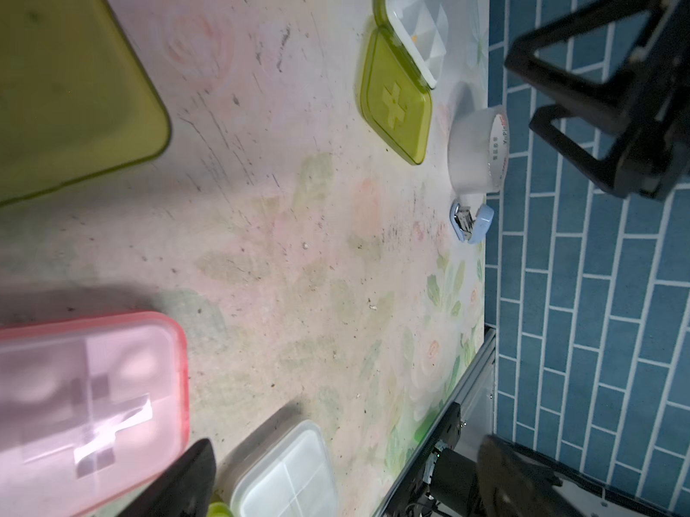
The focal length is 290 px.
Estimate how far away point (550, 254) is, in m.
0.504
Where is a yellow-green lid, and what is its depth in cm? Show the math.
Position in the image: (396, 103)
Opposite edges: (367, 53), (426, 151)
Span in pixels = sqrt((426 - 367)^2 + (151 - 53)^2) = 114 px
Physical span: about 9.9 cm
Distance from the camera = focal length * physical span / span in pixels = 290 * 9.9 / 114 = 25.2 cm
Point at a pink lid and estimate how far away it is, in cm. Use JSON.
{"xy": [66, 397], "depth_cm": 10.5}
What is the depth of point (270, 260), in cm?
18.2
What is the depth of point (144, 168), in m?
0.128
